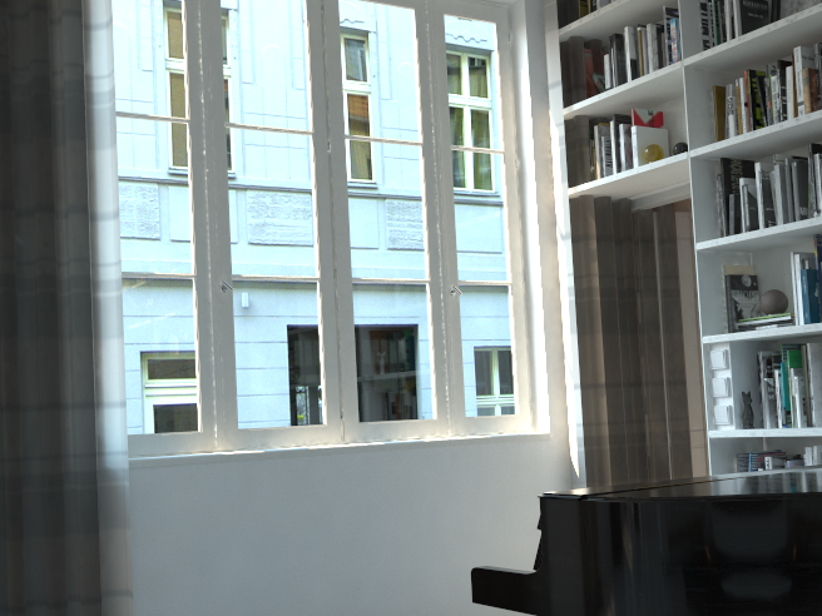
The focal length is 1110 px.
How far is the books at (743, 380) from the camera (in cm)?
436.3
